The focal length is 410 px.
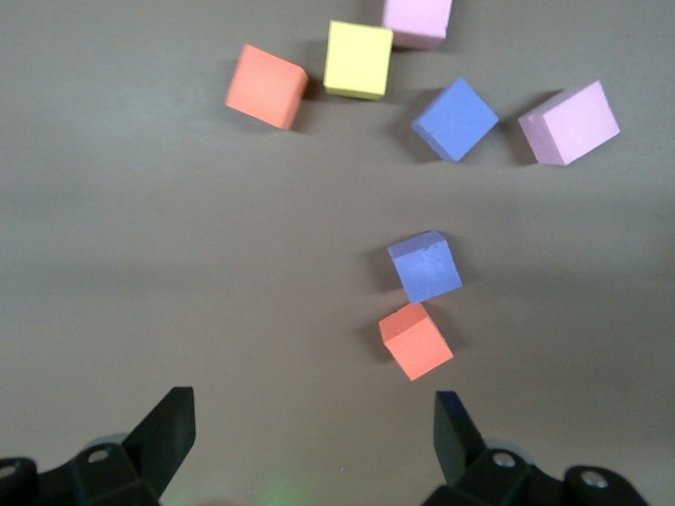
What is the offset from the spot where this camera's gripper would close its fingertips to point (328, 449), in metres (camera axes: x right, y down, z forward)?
(-0.007, 0.215, 0.423)

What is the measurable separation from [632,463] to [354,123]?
62.3 centimetres

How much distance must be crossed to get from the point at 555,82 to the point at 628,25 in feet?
0.30

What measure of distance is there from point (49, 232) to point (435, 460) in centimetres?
60.5

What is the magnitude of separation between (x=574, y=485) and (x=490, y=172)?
440 millimetres

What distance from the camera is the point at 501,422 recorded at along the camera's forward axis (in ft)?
1.88

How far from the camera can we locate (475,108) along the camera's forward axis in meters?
0.41

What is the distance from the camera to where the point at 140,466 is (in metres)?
0.11

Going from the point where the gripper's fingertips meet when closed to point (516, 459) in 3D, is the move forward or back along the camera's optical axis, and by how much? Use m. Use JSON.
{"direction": "back", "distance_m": 0.060}

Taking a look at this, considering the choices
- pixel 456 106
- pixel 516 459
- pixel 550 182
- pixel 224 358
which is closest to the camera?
pixel 516 459

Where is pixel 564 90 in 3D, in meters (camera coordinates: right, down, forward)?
(0.253, -0.189, 0.457)

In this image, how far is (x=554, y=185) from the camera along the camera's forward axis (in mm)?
490

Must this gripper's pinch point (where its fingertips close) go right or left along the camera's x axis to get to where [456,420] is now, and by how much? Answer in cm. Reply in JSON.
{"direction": "right", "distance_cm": 4.6}

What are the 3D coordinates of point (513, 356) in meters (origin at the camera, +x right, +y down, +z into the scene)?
(0.232, 0.134, 0.548)

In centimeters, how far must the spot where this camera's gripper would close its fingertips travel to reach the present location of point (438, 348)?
34.5

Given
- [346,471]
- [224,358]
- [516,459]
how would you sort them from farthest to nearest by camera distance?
1. [346,471]
2. [224,358]
3. [516,459]

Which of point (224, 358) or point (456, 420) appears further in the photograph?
point (224, 358)

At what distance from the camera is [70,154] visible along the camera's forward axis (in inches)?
19.01

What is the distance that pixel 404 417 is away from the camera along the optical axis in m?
0.57

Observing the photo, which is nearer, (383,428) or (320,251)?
(320,251)

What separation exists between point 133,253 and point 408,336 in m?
0.36

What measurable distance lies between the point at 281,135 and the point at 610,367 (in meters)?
0.53

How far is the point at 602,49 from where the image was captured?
45.2 centimetres

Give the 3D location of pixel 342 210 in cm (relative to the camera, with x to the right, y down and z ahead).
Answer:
(0.2, -5.7, 49.9)

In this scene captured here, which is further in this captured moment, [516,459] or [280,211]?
[280,211]

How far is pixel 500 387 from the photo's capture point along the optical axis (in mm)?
560

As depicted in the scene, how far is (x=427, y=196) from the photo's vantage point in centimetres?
49.5
